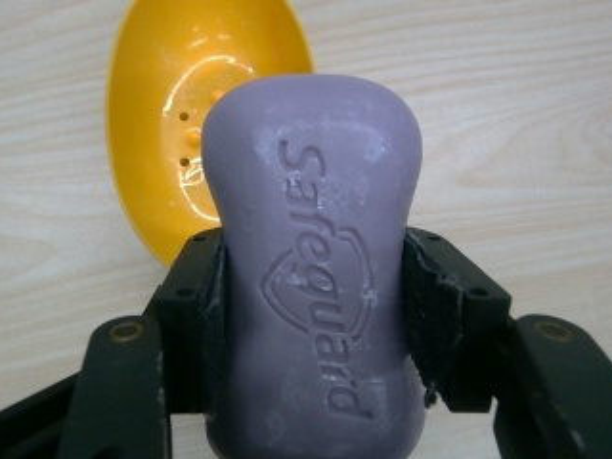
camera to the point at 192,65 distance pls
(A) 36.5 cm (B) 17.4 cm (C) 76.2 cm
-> (B)
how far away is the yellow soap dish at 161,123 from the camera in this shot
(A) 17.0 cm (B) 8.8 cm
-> (A)
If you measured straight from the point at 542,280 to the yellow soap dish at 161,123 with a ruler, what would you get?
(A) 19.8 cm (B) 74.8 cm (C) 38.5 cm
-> (A)
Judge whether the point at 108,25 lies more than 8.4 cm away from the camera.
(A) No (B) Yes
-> (B)
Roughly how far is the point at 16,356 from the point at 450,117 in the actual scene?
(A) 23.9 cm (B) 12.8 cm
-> (A)
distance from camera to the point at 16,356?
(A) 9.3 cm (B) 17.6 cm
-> (B)
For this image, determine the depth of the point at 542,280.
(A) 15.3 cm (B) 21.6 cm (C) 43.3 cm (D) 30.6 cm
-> (B)
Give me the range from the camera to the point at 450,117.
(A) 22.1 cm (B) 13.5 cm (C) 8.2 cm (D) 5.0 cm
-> (A)
